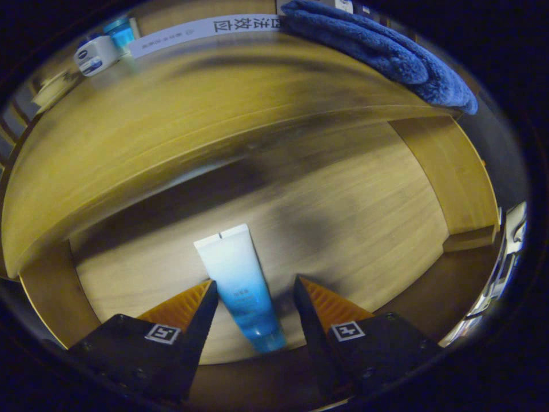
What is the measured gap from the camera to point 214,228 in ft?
0.48

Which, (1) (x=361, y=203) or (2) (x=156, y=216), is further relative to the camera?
(1) (x=361, y=203)

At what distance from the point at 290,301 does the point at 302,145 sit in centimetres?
17.0

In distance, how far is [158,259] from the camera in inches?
5.24

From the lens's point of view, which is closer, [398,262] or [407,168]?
[398,262]

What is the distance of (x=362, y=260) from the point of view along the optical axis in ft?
0.52

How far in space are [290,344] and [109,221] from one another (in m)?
0.23

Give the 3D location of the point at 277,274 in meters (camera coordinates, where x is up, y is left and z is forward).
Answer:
(-0.066, -0.003, 0.147)

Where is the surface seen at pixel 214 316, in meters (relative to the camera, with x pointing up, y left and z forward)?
(-0.112, 0.050, 0.132)

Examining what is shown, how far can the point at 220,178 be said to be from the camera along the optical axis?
0.16m

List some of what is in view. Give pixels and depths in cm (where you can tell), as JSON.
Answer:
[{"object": "long white box", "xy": [207, 31]}, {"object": "tube", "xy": [238, 280], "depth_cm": 13.3}, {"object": "small white-and-blue container", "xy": [95, 55]}, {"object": "drawer", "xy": [344, 194], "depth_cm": 17.1}, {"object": "bench", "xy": [161, 114]}, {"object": "folded blue towel", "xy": [390, 51]}]

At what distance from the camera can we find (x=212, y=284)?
0.13m

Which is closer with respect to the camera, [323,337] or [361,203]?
[323,337]

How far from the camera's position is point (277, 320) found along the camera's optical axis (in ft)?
0.44

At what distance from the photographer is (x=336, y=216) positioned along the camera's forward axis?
16.4 centimetres

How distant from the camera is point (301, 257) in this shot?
15.2 centimetres

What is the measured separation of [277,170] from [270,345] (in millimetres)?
183

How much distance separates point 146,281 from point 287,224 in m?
0.14
